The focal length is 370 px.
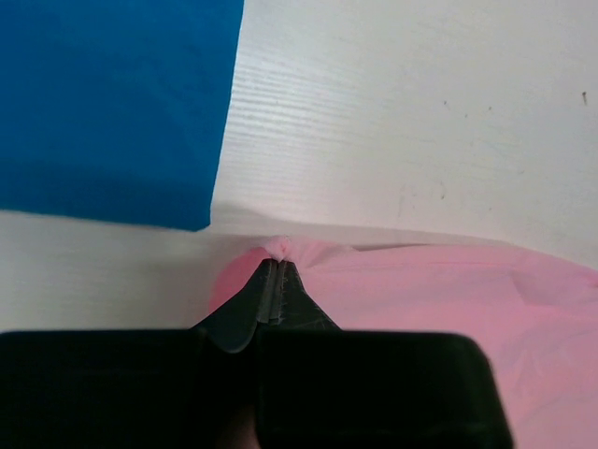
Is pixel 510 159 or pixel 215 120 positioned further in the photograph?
pixel 510 159

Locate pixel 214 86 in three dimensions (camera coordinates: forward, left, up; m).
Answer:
(0.138, 0.029, 0.054)

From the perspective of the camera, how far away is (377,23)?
0.678 feet

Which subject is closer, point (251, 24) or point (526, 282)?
point (251, 24)

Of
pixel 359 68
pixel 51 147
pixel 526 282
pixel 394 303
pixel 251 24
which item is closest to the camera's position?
pixel 51 147

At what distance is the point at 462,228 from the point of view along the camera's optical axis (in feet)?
0.826

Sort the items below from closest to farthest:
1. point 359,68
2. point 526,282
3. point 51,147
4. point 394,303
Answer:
1. point 51,147
2. point 359,68
3. point 394,303
4. point 526,282

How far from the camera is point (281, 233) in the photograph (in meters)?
0.211

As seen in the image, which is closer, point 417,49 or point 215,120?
point 215,120

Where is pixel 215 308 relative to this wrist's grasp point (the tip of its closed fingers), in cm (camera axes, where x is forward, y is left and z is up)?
(5.8, 3.8, -2.8)

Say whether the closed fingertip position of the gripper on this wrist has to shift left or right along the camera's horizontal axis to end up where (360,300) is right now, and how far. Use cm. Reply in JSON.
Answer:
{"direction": "right", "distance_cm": 4.9}

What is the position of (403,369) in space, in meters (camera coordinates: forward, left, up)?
(0.032, -0.010, -0.012)

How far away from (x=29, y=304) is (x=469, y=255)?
0.267 metres

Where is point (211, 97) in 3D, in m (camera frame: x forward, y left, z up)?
(0.139, 0.030, 0.049)

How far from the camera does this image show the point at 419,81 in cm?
22.1

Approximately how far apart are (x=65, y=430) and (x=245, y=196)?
175 mm

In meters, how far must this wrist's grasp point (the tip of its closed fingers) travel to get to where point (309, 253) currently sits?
0.070

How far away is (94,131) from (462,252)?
9.18 inches

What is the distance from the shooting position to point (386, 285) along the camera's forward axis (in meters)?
0.240

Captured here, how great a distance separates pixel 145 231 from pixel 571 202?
1.005ft

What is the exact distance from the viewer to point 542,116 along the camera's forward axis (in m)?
0.257

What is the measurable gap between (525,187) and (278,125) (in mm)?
189

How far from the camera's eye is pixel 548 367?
0.306 metres

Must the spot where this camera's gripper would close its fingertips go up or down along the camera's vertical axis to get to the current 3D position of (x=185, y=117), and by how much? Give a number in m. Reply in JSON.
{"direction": "up", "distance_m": 0.058}

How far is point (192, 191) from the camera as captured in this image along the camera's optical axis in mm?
146

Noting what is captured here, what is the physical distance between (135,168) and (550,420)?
386 millimetres

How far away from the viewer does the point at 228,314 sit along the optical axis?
0.292 ft
